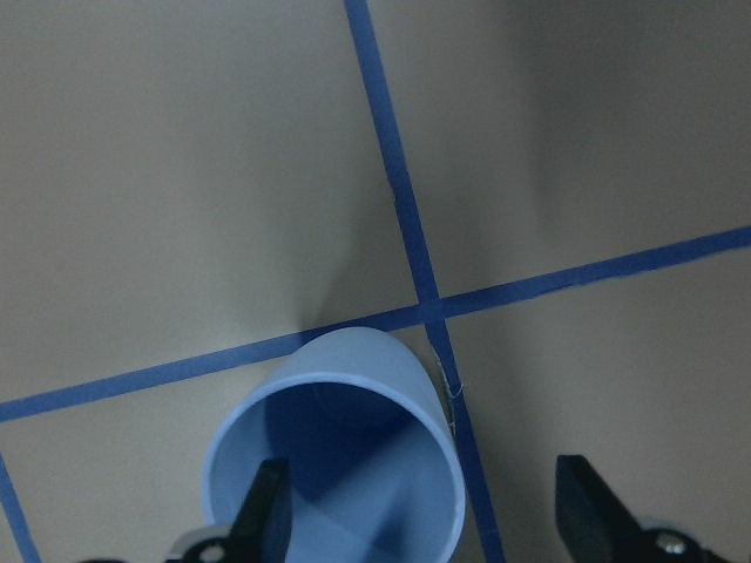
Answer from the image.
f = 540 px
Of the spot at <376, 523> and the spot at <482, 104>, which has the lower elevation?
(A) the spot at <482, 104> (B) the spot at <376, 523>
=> A
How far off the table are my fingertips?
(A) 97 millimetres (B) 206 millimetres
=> A
